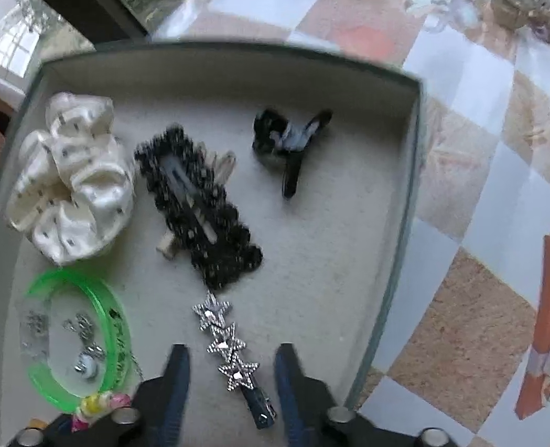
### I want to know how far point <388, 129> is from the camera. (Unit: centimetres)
13.7 centimetres

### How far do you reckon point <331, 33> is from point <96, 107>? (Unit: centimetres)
13.3 centimetres

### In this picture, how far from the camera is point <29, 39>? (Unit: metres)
1.707 metres

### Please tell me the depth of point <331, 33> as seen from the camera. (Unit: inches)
6.4 inches

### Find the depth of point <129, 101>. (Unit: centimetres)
16.4 centimetres

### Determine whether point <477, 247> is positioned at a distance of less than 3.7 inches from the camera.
nope

